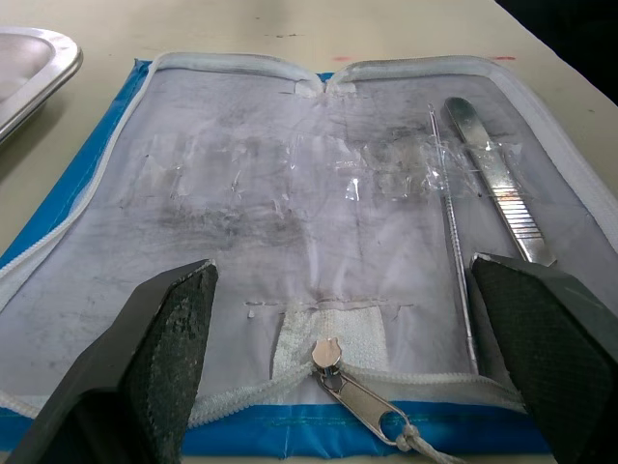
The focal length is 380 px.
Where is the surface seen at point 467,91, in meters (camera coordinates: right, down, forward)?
(0.072, -0.063, 0.169)

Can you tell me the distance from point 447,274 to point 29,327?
0.104 m

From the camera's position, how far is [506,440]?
0.246 ft

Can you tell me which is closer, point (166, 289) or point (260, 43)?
point (166, 289)

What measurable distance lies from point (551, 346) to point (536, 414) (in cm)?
1.5

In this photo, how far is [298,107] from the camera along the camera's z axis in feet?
0.532

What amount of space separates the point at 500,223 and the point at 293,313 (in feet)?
0.223

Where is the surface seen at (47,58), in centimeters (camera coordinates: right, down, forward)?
(-12.4, -8.2, 17.9)

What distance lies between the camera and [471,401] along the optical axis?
0.079 metres

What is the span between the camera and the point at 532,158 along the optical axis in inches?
5.30

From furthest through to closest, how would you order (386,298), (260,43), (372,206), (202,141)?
(260,43) → (202,141) → (372,206) → (386,298)

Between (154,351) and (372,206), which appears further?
(372,206)

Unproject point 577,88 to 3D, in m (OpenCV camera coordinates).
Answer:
(0.134, -0.070, 0.184)

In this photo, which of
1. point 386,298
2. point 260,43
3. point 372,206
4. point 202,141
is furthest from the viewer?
point 260,43

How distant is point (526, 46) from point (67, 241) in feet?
0.841

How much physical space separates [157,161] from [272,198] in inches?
1.82

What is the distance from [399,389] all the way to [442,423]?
0.011 meters

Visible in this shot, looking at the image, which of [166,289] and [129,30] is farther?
[129,30]

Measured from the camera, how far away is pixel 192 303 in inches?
3.16

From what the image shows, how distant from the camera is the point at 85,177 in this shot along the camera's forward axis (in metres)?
0.130

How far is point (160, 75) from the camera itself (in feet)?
0.582

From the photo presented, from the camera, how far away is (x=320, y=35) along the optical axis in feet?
0.780

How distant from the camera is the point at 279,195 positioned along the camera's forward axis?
0.123 meters
